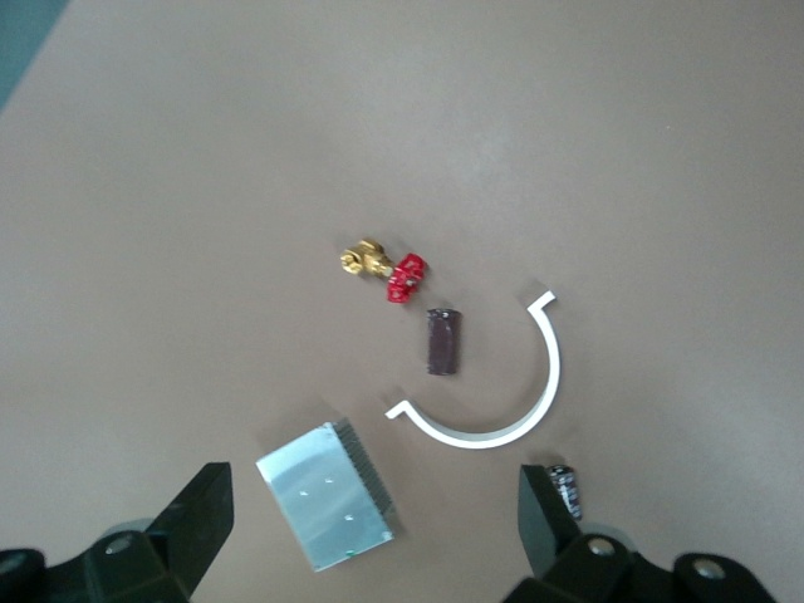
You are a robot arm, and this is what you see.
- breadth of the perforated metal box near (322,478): 105 millimetres
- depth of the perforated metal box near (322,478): 490 millimetres
